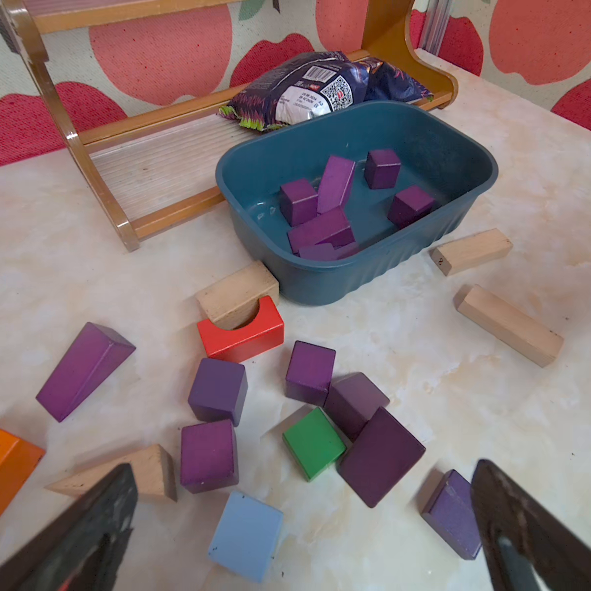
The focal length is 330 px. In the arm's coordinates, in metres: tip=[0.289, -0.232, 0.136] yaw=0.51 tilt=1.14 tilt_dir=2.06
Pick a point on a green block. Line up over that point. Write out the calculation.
Green block: pixel (313, 442)
Going straight down, the gripper lands at: (289, 524)
Gap right in the picture ≈ 0.014 m
Gap up in the picture ≈ 0.039 m
Picture right, in the arm's axes = (cos(yaw), sin(yaw)) = (cos(0.51), sin(0.51)) = (0.873, 0.488)
Picture up, in the arm's axes = (-sin(yaw), cos(yaw)) = (-0.488, 0.873)
Move = gap right · picture right + gap up · picture up = 0.014 · (0.873, 0.488) + 0.039 · (-0.488, 0.873) = (-0.007, 0.041) m
New position = tip + move = (0.289, -0.232) + (-0.007, 0.041) = (0.282, -0.191) m
Distance to move = √((-0.007)² + 0.041²) = 0.042 m
Lined up to begin with (within 0.02 m)? 0.042 ≥ 0.02, so no
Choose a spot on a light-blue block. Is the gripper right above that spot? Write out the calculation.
Light-blue block: pixel (244, 540)
Going straight down, the gripper lands at: (289, 524)
Gap right in the picture ≈ -0.023 m
Gap up in the picture ≈ -0.009 m
Picture right, in the arm's axes = (cos(yaw), sin(yaw)) = (cos(0.51), sin(0.51)) = (0.873, 0.488)
Picture up, in the arm's axes = (-sin(yaw), cos(yaw)) = (-0.488, 0.873)
Move = gap right · picture right + gap up · picture up = -0.023 · (0.873, 0.488) + (-0.009) · (-0.488, 0.873) = (-0.016, -0.019) m
New position = tip + move = (0.289, -0.232) + (-0.016, -0.019) = (0.273, -0.251) m
Distance to move = √((-0.016)² + (-0.019)²) = 0.025 m
Lined up (within 0.02 m)? 0.025 ≥ 0.02, so no
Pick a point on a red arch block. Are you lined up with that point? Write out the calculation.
Red arch block: pixel (241, 343)
Going straight down, the gripper lands at: (289, 524)
Gap right in the picture ≈ -0.037 m
Gap up in the picture ≈ 0.098 m
Picture right, in the arm's axes = (cos(yaw), sin(yaw)) = (cos(0.51), sin(0.51)) = (0.873, 0.488)
Picture up, in the arm's axes = (-sin(yaw), cos(yaw)) = (-0.488, 0.873)
Move = gap right · picture right + gap up · picture up = -0.037 · (0.873, 0.488) + 0.098 · (-0.488, 0.873) = (-0.080, 0.067) m
New position = tip + move = (0.289, -0.232) + (-0.080, 0.067) = (0.209, -0.165) m
Distance to move = √((-0.080)² + 0.067²) = 0.104 m
Lined up (within 0.02 m)? 0.104 ≥ 0.02, so no
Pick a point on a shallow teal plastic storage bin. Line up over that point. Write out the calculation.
Shallow teal plastic storage bin: pixel (448, 165)
Going straight down, the gripper lands at: (289, 524)
Gap right in the picture ≈ 0.156 m
Gap up in the picture ≈ 0.285 m
Picture right, in the arm's axes = (cos(yaw), sin(yaw)) = (cos(0.51), sin(0.51)) = (0.873, 0.488)
Picture up, in the arm's axes = (-sin(yaw), cos(yaw)) = (-0.488, 0.873)
Move = gap right · picture right + gap up · picture up = 0.156 · (0.873, 0.488) + 0.285 · (-0.488, 0.873) = (-0.003, 0.325) m
New position = tip + move = (0.289, -0.232) + (-0.003, 0.325) = (0.286, 0.093) m
Distance to move = √((-0.003)² + 0.325²) = 0.325 m
Lined up to begin with (within 0.02 m)? 0.325 ≥ 0.02, so no
